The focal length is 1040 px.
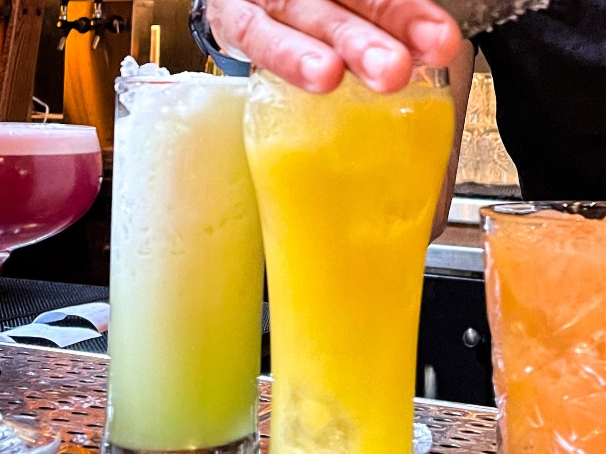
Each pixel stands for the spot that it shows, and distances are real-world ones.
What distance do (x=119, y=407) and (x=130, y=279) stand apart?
0.25 ft

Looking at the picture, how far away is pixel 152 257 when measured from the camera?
2.06 feet

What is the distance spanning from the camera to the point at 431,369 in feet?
6.94

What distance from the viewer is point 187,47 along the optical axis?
329cm

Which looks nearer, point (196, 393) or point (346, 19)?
point (346, 19)

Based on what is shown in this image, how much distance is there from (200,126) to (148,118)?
1.3 inches

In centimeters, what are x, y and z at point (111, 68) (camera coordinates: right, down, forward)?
(-61, -51, 333)

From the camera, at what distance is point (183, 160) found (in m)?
0.62

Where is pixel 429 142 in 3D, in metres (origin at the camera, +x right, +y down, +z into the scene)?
(0.07, -0.05, 0.55)

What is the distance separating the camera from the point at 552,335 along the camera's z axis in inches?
21.8

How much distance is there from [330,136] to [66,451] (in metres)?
0.31

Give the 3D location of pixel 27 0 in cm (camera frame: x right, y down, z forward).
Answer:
(-70, -58, 268)

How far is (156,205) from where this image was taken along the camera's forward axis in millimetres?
625

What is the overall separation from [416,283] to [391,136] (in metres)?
0.09

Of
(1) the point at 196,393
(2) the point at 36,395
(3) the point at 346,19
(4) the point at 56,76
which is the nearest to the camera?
(3) the point at 346,19

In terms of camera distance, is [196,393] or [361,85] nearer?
[361,85]

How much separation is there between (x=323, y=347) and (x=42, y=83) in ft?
10.1

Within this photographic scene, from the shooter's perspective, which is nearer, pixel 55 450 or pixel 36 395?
pixel 55 450

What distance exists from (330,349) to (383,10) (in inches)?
7.3

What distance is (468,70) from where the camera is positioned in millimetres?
1200

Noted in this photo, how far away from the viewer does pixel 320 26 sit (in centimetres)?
53

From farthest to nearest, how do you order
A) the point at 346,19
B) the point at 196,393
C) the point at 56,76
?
the point at 56,76 → the point at 196,393 → the point at 346,19

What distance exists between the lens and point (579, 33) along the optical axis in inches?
46.7
